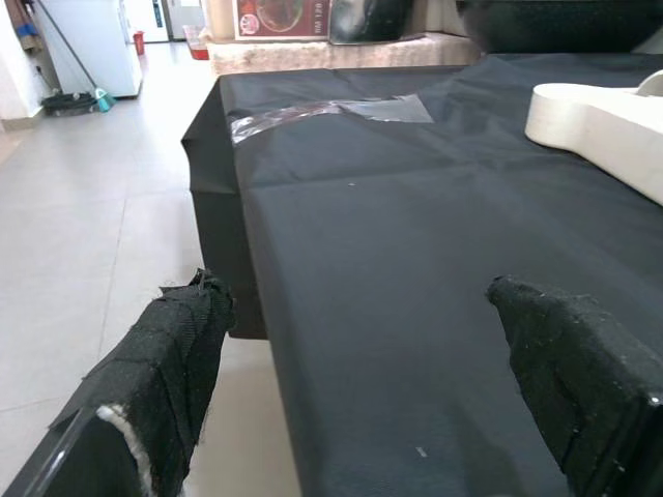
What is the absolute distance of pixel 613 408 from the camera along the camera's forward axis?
2.50 inches

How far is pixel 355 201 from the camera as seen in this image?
0.772 feet

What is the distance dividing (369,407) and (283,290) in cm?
7.1

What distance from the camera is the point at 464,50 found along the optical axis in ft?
2.980

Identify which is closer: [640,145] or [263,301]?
[263,301]

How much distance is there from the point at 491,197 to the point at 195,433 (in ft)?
0.682

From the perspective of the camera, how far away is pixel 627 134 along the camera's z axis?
251 millimetres

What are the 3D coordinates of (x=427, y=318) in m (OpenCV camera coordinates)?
(0.035, 0.026, 0.160)

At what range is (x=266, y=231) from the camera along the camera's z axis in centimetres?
21.5

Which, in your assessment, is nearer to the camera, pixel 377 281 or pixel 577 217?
pixel 377 281

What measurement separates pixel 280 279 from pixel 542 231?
13.1 cm

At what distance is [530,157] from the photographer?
0.953 ft

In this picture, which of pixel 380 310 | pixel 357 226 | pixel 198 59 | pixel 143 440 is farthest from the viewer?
pixel 198 59

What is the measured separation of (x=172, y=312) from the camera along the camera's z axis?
78 mm

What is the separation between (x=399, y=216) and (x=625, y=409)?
166 mm

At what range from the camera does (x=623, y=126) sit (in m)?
0.254

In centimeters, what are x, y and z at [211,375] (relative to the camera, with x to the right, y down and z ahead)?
(-2.6, 2.6, 8.9)

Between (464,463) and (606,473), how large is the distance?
0.052 metres

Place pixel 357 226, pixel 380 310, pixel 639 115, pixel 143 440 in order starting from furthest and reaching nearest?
pixel 639 115
pixel 357 226
pixel 380 310
pixel 143 440

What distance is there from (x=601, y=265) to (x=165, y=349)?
0.608 ft

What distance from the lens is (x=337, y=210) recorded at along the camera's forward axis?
227 millimetres

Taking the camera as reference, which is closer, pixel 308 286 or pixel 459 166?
pixel 308 286

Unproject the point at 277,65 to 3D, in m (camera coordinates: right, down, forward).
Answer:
(-0.112, -0.356, 0.818)
